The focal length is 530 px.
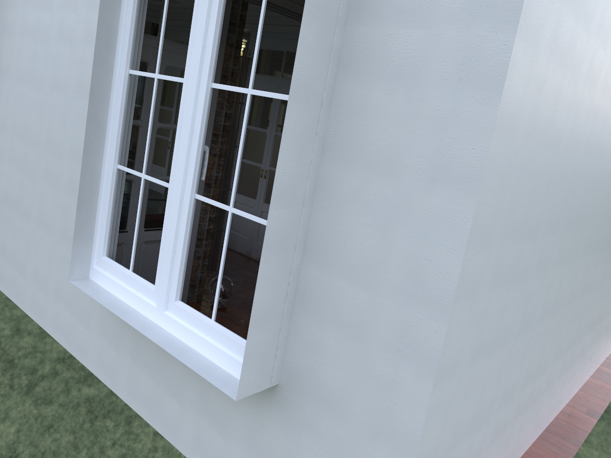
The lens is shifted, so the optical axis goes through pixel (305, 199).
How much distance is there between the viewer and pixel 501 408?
107 inches

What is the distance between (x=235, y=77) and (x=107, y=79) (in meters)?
1.76

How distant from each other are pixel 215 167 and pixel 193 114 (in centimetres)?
217

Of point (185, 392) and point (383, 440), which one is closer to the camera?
point (383, 440)

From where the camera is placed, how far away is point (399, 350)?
2.00 m

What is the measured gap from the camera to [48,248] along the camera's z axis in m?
3.88

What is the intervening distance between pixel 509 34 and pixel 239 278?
4534 millimetres

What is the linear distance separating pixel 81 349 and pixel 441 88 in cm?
298

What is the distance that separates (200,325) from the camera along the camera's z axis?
8.43 ft

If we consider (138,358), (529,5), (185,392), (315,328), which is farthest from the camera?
(138,358)

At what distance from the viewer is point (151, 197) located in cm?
434

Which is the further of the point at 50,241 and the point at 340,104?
the point at 50,241

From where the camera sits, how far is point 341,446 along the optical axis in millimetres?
2182

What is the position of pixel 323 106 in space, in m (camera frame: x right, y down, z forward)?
(0.07, -0.38, 2.17)

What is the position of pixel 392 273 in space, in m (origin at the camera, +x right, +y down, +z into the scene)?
(0.33, 0.28, 2.02)

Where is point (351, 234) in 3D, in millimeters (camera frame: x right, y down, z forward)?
(187, 142, 2137)

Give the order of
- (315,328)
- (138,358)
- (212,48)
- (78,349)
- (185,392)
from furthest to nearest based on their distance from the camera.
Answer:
(78,349), (138,358), (185,392), (212,48), (315,328)

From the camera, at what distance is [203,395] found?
2.75 metres

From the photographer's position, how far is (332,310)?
2.20m

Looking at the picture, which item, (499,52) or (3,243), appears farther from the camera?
(3,243)

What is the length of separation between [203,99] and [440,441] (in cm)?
183

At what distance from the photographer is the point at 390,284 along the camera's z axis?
6.64 ft

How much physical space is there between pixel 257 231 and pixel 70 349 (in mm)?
3127
